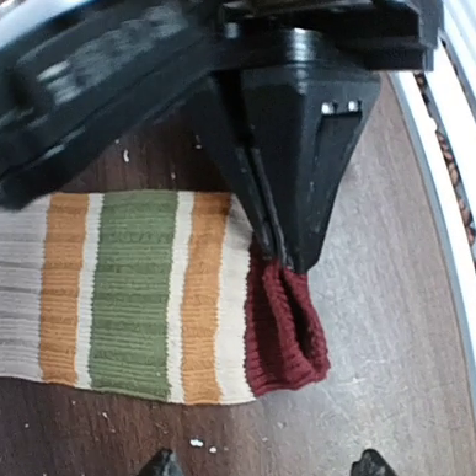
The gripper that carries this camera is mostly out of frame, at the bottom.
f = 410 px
**Question:** Straight-line distance, gripper fingertips to the argyle sock located at x=133, y=293?
**Answer:** Approximately 0.094 m

